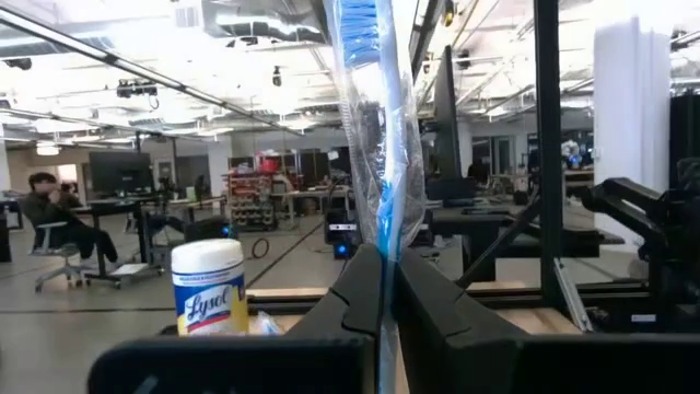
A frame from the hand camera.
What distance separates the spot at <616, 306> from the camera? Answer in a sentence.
From the viewpoint of this photo, the spot at <616, 306> is 74.9 centimeters away.
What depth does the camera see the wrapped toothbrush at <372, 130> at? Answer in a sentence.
The distance between the lens and the wrapped toothbrush at <372, 130> is 11.3 centimeters.
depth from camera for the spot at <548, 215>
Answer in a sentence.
The photo places the spot at <548, 215> at a depth of 74.8 centimeters.
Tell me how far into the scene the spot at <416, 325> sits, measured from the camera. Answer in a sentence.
By my estimate, the spot at <416, 325> is 7.5 centimeters from the camera.
